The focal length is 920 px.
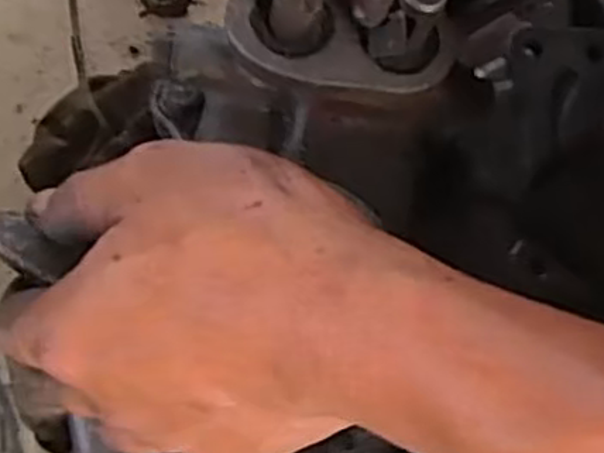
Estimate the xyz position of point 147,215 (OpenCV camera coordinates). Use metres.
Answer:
(-0.040, -0.003, 0.250)

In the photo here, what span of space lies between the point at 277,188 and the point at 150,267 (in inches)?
1.51

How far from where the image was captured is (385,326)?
0.712 feet

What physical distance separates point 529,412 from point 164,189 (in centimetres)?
11.4

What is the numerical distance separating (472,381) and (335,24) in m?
0.158

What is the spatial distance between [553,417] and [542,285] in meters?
0.236

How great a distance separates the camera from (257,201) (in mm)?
242

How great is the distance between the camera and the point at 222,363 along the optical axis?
0.802ft

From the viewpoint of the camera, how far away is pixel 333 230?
0.234m

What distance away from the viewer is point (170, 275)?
0.244 metres

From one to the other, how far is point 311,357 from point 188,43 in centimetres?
16.3

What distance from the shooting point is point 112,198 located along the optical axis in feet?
0.870

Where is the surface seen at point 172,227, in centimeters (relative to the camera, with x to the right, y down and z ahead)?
(-3.3, 0.0, 24.6)

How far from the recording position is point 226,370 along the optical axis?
0.805 ft

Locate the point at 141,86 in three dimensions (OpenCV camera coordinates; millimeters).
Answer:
(-101, -90, 604)

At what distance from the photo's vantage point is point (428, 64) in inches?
12.53

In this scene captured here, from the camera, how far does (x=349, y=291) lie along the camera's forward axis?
223mm
